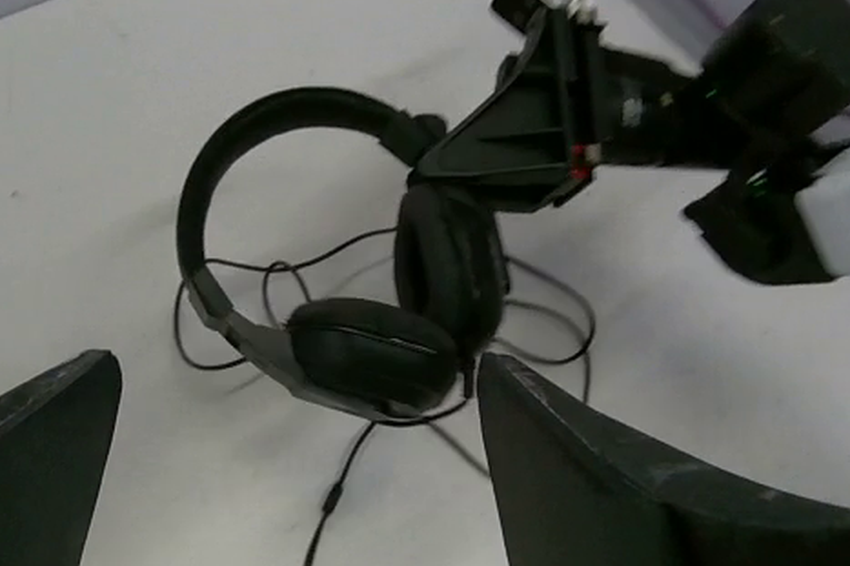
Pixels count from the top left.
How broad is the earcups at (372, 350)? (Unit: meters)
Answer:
0.046
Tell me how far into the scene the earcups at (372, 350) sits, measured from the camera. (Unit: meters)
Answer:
0.327
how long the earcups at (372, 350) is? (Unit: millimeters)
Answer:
84
